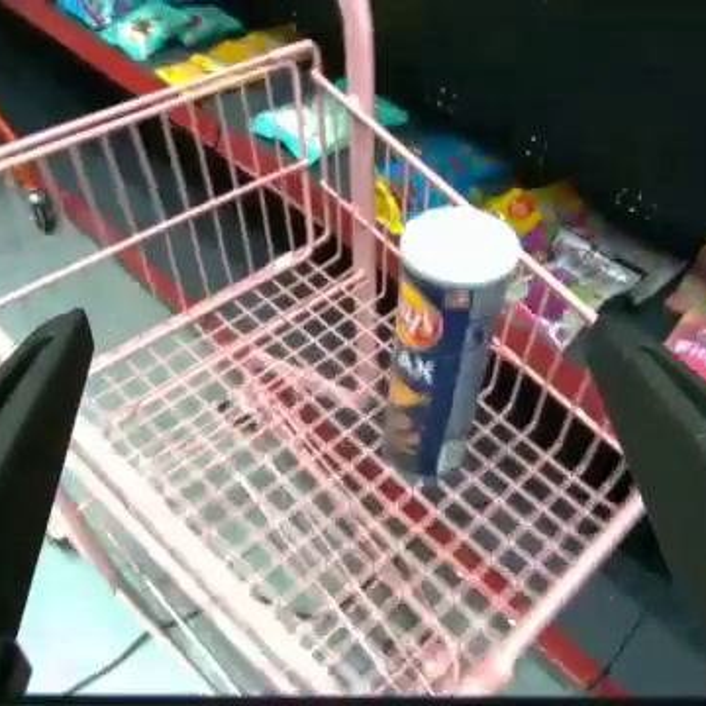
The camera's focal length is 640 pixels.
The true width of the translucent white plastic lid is 2.6 in.
